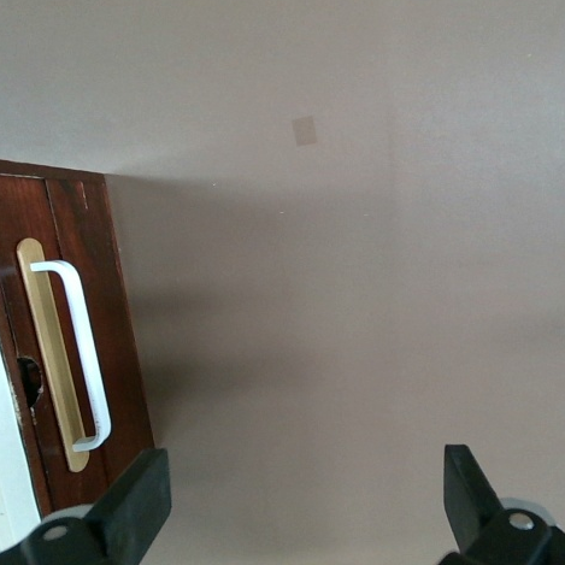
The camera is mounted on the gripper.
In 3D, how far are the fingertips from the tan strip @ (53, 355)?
12.8in
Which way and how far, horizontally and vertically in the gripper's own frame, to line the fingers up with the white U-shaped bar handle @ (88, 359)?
left by 8.0in, down by 2.1in
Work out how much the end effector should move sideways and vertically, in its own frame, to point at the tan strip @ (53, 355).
left by 9.0in, down by 1.9in
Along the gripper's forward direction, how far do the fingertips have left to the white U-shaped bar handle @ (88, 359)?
9.2in
